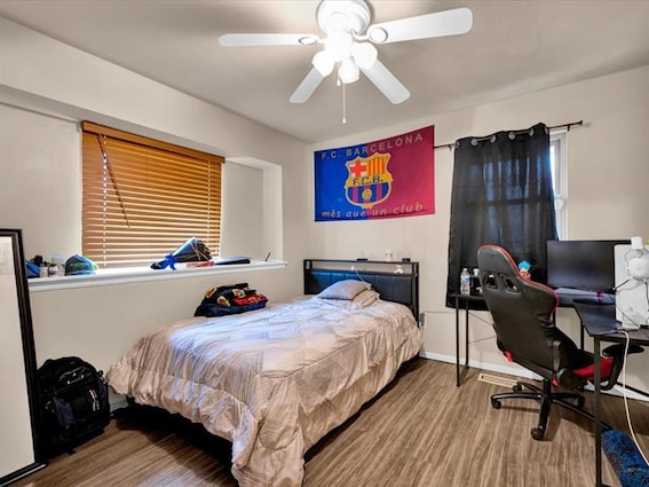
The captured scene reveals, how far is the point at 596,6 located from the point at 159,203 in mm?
3424

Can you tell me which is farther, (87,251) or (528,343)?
(87,251)

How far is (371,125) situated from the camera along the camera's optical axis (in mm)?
3514

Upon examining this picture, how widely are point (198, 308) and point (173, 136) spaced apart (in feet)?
4.98

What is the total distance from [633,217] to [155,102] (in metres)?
3.88

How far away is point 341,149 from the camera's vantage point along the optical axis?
154 inches

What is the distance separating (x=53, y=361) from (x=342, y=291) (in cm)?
226

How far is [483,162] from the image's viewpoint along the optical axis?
295 centimetres

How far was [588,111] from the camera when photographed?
8.28ft

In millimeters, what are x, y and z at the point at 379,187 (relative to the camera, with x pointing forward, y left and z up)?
(3605, -632, 636)

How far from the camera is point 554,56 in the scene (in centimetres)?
219

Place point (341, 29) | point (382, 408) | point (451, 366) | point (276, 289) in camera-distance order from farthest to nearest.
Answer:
point (276, 289), point (451, 366), point (382, 408), point (341, 29)

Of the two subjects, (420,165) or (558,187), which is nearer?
(558,187)

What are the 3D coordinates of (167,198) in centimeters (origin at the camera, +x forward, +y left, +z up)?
(306, 147, 42)

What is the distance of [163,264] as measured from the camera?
285 centimetres

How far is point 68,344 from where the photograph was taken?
222 cm

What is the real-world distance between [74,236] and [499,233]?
3.50m

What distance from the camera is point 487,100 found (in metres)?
2.89

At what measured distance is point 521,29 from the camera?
74.7 inches

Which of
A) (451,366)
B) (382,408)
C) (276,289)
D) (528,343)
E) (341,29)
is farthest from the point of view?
(276,289)

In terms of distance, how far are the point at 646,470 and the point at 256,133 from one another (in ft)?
12.6

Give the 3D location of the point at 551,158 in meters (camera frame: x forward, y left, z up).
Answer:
(2.72, -1.99, 0.74)

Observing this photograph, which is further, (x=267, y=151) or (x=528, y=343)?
(x=267, y=151)
